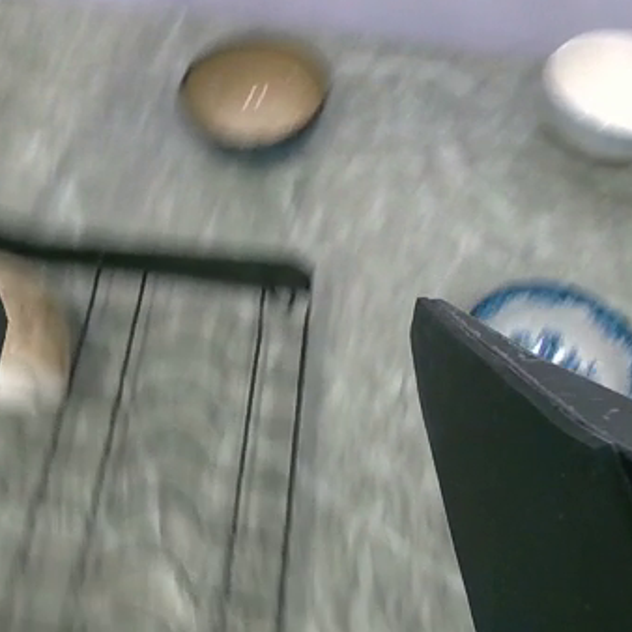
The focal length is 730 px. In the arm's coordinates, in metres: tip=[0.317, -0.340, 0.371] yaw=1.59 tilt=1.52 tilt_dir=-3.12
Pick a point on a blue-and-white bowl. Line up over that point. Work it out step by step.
Blue-and-white bowl: pixel (560, 322)
Spot straight below the gripper: (265, 608)
Offset right in the image: about 0.207 m
Offset up in the image: about 0.171 m
Image right, in the arm's axes = (cos(yaw), sin(yaw)) = (cos(1.59), sin(1.59)) = (-0.019, 1.000)
Image up, in the arm's axes = (-sin(yaw), cos(yaw)) = (-1.000, -0.019)
Move = offset right * image right + offset up * image up = 0.207 * (-0.019, 1.000) + 0.171 * (-1.000, -0.019) = (-0.175, 0.204) m
New position = tip + move = (0.317, -0.340) + (-0.175, 0.204) = (0.142, -0.136) m
Distance to move = sqrt((-0.175)^2 + 0.204^2) = 0.269 m
Lined up to begin with (within 0.02 m)? 0.269 >= 0.02, so no
